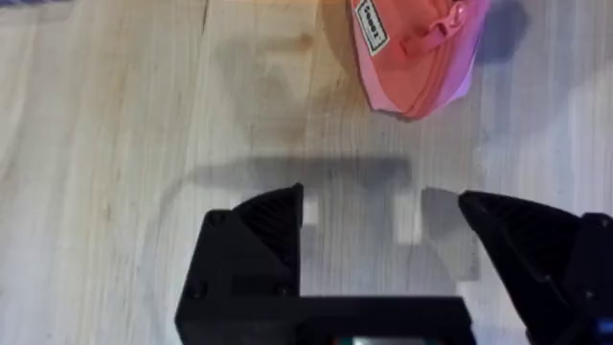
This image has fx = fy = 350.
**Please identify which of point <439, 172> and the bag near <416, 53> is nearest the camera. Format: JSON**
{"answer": "bag near <416, 53>"}

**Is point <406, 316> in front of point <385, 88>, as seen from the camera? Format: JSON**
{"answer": true}

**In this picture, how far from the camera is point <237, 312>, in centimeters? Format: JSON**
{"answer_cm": 11.6}

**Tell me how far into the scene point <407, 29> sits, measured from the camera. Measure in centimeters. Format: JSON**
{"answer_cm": 21.5}

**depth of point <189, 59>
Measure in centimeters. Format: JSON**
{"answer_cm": 28.5}

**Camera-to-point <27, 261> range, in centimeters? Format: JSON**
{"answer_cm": 27.4}

